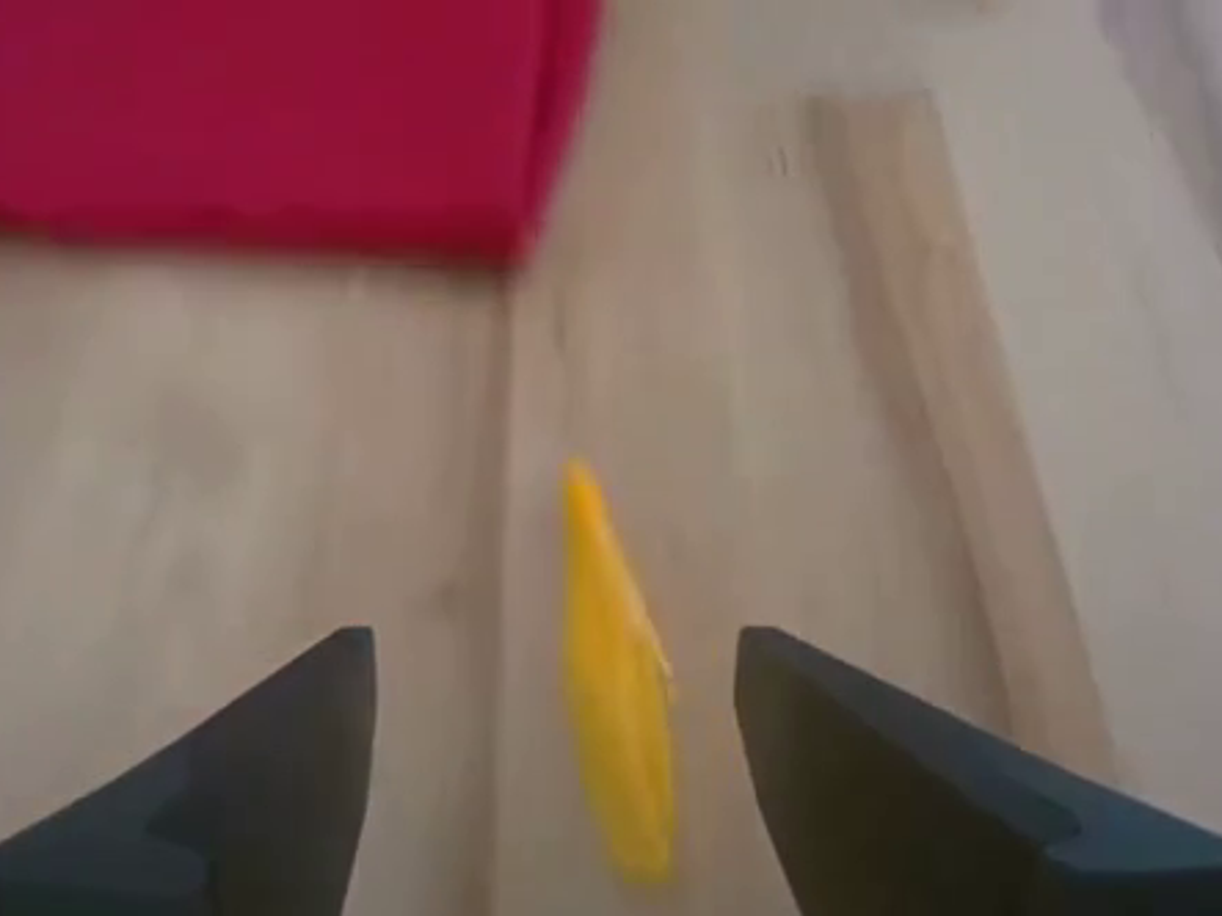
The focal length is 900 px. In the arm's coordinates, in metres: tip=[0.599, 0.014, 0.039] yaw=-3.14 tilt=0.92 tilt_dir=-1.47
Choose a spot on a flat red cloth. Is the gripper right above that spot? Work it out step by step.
Flat red cloth: pixel (133, 125)
Spot straight below the gripper: (582, 737)
Offset right in the picture ≈ -0.102 m
Offset up in the picture ≈ 0.153 m
Picture right, in the arm's axes = (cos(yaw), sin(yaw)) = (cos(-3.14), sin(-3.14)) = (-1.000, -0.002)
Picture up, in the arm's axes = (-sin(yaw), cos(yaw)) = (0.002, -1.000)
Move = offset right × picture right + offset up × picture up = -0.102 × (-1.000, -0.002) + 0.153 × (0.002, -1.000) = (0.102, -0.153) m
New position = tip + move = (0.599, 0.014) + (0.102, -0.153) = (0.701, -0.139) m
Distance to move = √(0.102² + (-0.153)²) = 0.184 m
Lined up (within 0.02 m)? 0.184 ≥ 0.02, so no
